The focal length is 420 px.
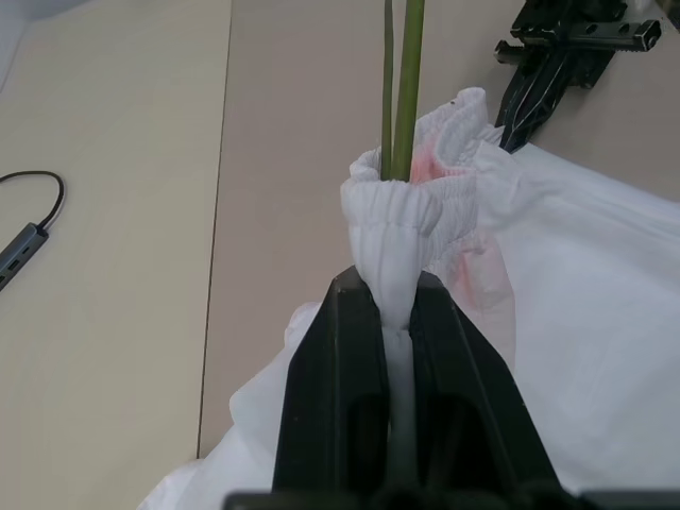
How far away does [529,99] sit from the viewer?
0.27m

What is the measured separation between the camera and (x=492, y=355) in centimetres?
6.6

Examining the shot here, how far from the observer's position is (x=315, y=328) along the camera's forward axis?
0.07 meters

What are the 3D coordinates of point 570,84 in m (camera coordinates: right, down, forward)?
(0.156, -0.117, 0.281)

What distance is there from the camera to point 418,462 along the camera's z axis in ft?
0.21

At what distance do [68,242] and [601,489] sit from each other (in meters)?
0.47

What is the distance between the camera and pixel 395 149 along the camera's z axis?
9.0 centimetres

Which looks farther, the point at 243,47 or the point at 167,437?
the point at 243,47

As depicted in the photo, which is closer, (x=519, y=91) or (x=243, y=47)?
(x=519, y=91)

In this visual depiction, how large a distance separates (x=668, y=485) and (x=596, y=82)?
240 millimetres

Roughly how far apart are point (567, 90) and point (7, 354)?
0.51 m

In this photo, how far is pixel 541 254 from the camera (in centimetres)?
24.8

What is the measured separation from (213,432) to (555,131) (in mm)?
303

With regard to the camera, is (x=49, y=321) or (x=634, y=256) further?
(x=49, y=321)

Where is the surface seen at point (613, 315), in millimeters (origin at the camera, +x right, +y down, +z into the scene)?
(147, 32, 222)

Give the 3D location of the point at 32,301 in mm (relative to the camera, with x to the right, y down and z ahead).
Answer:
(-292, 43, 391)

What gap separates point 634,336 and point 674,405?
0.115ft

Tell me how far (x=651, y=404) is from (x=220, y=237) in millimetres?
302

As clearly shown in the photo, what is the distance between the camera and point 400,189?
7.4 centimetres

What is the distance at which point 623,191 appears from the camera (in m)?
0.25

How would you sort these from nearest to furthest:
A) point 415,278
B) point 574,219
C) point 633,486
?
1. point 415,278
2. point 633,486
3. point 574,219

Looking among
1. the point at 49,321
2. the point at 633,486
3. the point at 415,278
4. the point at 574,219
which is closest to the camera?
the point at 415,278

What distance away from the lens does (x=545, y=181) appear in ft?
0.86
